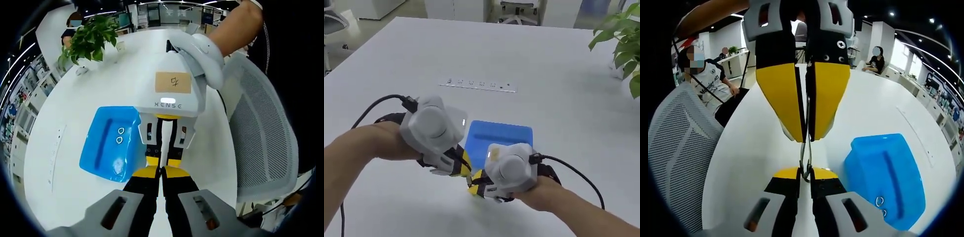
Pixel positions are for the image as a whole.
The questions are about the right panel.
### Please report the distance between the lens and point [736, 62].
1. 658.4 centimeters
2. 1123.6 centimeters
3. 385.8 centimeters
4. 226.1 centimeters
4

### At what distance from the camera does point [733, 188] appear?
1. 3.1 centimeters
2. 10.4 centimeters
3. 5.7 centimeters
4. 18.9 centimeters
2

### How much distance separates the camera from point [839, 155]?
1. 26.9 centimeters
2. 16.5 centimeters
2

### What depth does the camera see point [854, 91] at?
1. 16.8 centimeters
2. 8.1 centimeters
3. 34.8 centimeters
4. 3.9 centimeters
3

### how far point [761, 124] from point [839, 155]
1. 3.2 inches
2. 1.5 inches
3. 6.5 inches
3

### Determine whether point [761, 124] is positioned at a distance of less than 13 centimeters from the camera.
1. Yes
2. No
2

